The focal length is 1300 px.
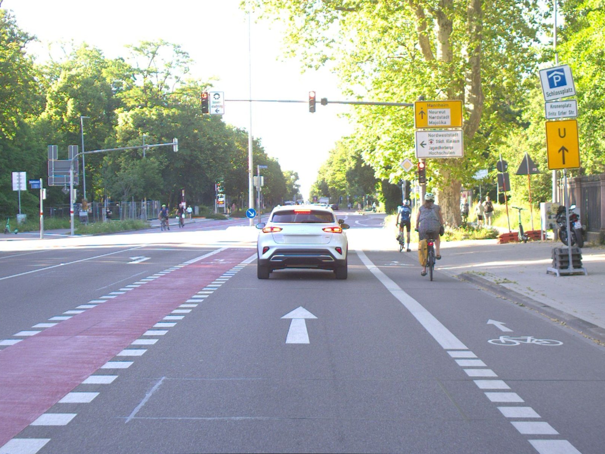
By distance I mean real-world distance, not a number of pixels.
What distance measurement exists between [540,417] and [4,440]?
146 inches

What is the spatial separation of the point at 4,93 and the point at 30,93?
91 cm

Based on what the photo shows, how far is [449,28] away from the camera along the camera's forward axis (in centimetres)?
5293

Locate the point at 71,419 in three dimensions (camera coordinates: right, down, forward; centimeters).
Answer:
(-159, 132, 890)

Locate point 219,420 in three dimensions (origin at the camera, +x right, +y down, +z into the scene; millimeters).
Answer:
(-567, 1307, 8828)

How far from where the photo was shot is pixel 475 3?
5229 centimetres

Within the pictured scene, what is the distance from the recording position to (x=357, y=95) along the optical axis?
51.4 metres

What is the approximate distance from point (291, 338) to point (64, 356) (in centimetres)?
271

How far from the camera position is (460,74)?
5044cm

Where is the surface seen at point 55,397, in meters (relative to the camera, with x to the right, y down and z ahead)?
(-1.89, 1.30, 9.90)

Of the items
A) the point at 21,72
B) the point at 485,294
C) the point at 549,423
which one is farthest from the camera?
the point at 21,72

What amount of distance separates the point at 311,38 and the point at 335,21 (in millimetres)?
1623

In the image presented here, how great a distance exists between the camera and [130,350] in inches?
514

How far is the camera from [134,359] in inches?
486

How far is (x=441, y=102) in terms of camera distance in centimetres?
4928

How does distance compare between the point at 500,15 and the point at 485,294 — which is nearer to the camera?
the point at 485,294

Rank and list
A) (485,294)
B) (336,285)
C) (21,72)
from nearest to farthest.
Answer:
(485,294)
(336,285)
(21,72)

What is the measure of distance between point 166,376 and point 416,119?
4133cm

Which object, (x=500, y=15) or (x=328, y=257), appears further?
(x=500, y=15)

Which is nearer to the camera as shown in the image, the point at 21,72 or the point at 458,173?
the point at 21,72

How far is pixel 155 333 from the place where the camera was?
14.8 metres

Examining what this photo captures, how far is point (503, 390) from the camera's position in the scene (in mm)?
10436

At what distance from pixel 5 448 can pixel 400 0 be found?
1840 inches
